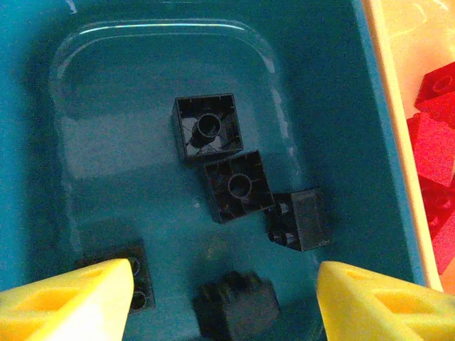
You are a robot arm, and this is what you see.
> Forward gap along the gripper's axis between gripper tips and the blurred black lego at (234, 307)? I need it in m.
approx. 0.016 meters
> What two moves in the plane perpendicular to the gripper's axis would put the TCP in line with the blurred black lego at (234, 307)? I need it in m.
right: 0.005 meters, down: 0.036 meters
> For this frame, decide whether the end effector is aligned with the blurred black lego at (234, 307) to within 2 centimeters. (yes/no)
no
